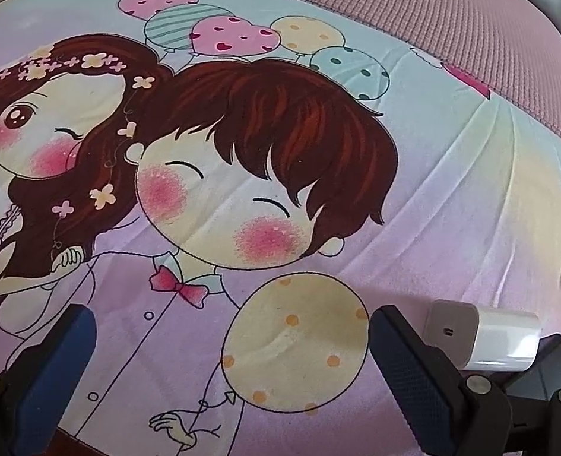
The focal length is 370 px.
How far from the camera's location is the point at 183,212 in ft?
0.540

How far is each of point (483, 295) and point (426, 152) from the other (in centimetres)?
9.0

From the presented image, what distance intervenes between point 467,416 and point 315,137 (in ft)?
0.519

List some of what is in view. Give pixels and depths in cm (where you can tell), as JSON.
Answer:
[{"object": "black plug", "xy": [547, 368]}, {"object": "white plug", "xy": [489, 332], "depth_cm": 12.3}, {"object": "blanket", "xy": [291, 187], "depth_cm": 17.8}]

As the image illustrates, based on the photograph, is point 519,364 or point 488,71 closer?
point 519,364

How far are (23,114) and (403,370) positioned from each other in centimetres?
22.8

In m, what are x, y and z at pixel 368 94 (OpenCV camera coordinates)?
(0.059, -0.085, 0.222)

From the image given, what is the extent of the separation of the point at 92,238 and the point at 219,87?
11.3cm

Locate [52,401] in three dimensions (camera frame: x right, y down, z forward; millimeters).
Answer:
(-58, 47, 74)

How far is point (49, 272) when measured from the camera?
0.140m

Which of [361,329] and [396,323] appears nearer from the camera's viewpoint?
[396,323]

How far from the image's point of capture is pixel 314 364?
14.6cm

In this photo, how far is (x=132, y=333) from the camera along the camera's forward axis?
138 mm

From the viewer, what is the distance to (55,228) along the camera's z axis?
0.149 meters

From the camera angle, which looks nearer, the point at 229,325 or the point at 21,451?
the point at 21,451

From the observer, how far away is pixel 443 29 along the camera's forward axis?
318 mm

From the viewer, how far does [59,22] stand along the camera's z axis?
215mm

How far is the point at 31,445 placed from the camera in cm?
5.9
